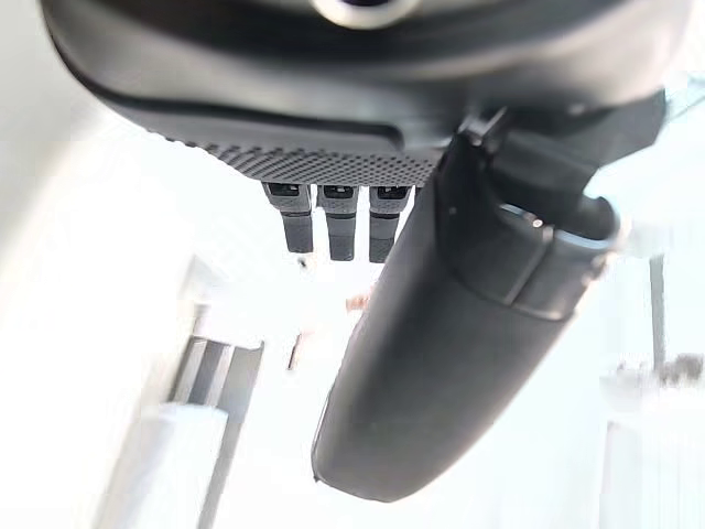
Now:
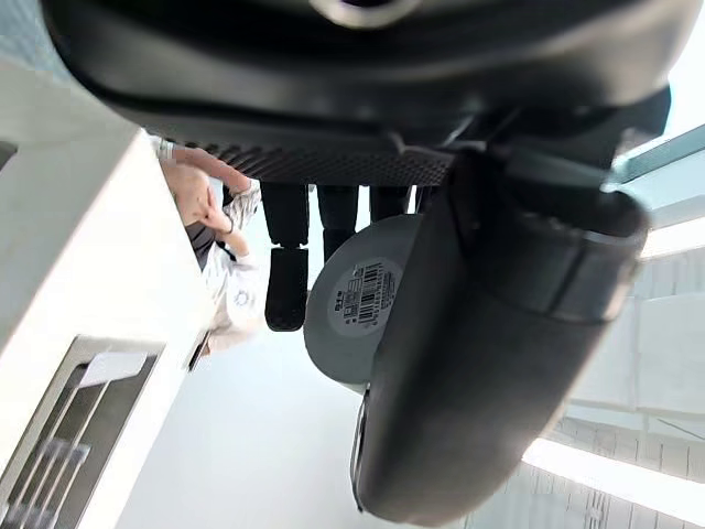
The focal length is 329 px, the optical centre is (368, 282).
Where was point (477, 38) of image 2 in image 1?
on the gripper
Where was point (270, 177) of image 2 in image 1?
on the gripper
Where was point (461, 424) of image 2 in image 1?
on the gripper
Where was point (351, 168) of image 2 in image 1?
on the gripper
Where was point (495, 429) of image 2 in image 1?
on the gripper
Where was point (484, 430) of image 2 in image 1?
on the gripper
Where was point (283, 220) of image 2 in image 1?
moved
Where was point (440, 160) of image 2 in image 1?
on the gripper
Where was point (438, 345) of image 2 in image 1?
on the gripper
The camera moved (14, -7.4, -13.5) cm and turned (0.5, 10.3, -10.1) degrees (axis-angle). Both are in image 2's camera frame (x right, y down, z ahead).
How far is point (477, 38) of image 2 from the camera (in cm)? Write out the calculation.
In image 1: it moves with the camera, so can't triangulate
Depth ≈ 3.7 cm
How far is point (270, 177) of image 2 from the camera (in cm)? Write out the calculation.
In image 1: it moves with the camera, so can't triangulate
Depth ≈ 10.0 cm
